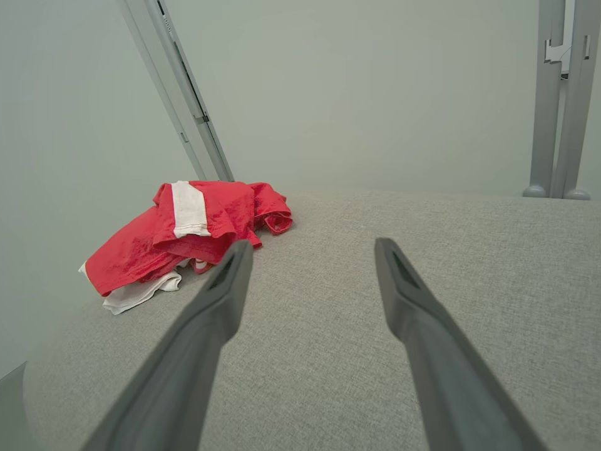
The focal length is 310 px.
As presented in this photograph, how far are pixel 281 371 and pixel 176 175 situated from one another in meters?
0.97

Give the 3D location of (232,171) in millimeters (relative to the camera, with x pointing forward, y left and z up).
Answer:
(1204, 263, 208)

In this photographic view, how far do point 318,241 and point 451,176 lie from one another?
1.536ft

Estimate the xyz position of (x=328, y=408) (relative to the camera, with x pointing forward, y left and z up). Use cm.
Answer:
(20.8, -1.9, -12.4)

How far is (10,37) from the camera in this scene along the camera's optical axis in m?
0.74

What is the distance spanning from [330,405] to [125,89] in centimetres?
107.4

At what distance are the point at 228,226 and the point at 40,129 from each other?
80.0 centimetres

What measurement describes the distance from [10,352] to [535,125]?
1.42 m

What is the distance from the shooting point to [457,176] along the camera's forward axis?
69.1 centimetres

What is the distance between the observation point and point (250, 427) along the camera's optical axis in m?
0.22

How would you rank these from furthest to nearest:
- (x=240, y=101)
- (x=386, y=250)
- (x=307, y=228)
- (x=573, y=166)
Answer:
(x=240, y=101) > (x=573, y=166) > (x=307, y=228) > (x=386, y=250)

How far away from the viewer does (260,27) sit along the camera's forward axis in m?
0.80

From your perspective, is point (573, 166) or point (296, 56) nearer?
point (573, 166)

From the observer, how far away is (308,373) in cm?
23.5

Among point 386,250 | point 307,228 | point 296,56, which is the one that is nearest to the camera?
point 386,250

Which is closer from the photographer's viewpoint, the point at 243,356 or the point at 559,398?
the point at 559,398

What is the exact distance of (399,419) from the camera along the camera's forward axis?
0.19m

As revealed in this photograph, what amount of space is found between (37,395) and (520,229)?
0.55 meters

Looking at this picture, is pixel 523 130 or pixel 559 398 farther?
pixel 523 130

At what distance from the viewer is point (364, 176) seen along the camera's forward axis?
33.14 inches

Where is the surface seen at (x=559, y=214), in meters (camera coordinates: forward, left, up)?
(0.315, -0.271, 0.011)

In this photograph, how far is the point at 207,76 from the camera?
39.78 inches

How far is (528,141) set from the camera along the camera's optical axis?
572 mm
